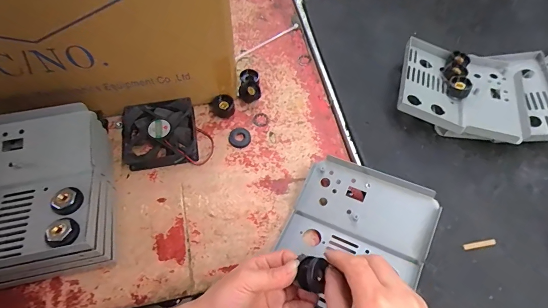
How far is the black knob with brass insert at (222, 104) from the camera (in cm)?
50.0
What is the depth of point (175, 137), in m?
0.46
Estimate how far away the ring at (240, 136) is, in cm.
48.5
